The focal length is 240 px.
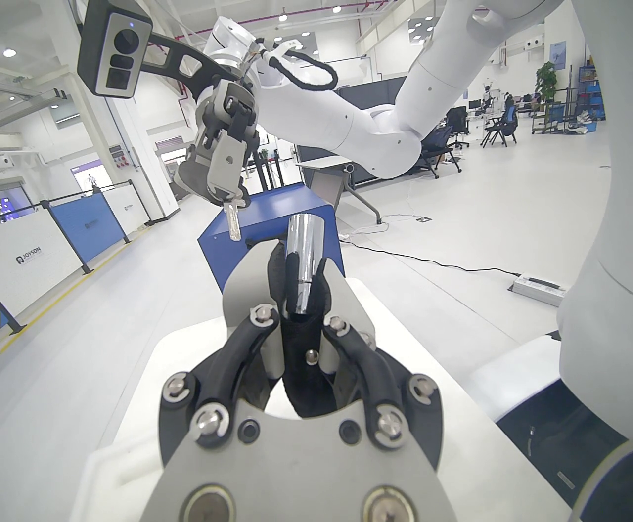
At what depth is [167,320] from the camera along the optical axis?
6.114 ft

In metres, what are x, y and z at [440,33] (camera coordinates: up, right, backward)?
(0.334, 0.199, -0.312)

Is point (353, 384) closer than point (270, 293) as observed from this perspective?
Yes

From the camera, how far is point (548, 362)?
0.588 meters

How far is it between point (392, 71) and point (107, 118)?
256.95 inches

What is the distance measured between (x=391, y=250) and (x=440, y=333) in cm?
99.7

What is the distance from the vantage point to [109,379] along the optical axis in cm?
140.6

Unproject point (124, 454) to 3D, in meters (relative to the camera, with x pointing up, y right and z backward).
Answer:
(-0.296, -0.280, -0.343)

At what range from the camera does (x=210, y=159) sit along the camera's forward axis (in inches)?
7.52

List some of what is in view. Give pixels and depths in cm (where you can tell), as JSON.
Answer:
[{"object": "key", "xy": [233, 224]}, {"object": "chrome cylinder", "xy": [305, 257], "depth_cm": 11.8}]

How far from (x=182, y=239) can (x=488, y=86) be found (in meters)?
7.769

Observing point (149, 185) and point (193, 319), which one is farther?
point (149, 185)

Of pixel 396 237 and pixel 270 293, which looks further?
pixel 396 237

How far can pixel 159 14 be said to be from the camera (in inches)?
175.71

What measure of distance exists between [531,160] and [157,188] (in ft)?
24.079

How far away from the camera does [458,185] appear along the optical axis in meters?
3.223

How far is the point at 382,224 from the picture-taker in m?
2.622

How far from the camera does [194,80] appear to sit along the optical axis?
0.224m
